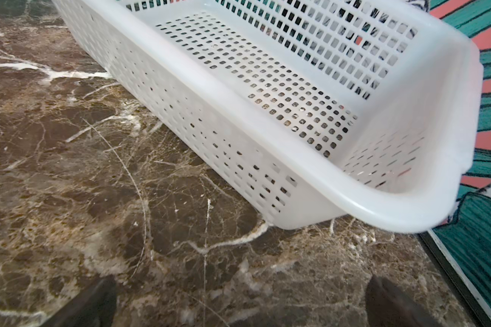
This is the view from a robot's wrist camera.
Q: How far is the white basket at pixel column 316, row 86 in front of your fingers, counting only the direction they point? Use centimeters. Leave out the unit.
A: 25.2
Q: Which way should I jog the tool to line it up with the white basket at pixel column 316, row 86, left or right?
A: right
